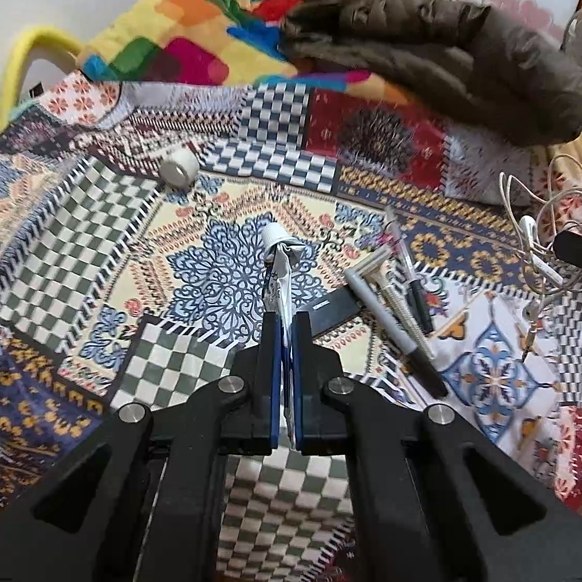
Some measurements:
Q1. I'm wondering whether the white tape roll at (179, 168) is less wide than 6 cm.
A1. Yes

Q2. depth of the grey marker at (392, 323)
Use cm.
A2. About 23.4 cm

